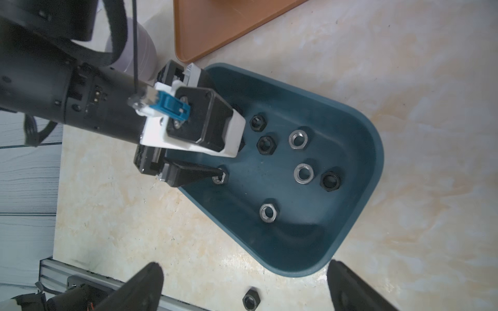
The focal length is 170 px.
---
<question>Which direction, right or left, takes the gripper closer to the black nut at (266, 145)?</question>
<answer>Right</answer>
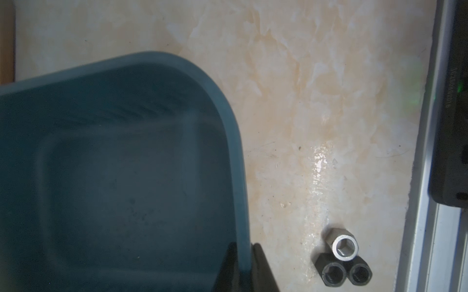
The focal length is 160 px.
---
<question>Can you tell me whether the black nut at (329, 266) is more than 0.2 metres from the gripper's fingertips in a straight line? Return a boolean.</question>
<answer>False</answer>
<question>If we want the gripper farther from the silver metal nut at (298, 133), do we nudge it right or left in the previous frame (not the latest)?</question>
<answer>Left</answer>
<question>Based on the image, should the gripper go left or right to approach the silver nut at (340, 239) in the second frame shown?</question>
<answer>Right</answer>
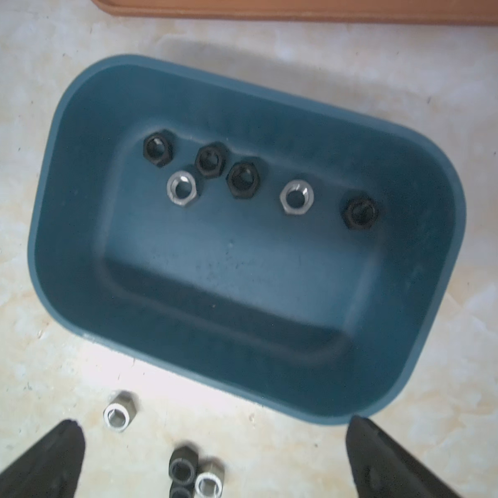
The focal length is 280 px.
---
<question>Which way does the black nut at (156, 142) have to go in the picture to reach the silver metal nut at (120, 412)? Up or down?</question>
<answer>Down</answer>
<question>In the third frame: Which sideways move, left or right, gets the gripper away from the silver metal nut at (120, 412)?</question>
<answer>Right</answer>
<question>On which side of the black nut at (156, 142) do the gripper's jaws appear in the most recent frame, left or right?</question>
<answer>Right</answer>
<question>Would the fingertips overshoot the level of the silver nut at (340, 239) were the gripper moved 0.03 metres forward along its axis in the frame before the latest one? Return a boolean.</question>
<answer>False</answer>
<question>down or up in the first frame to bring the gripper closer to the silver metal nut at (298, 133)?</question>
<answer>Up</answer>
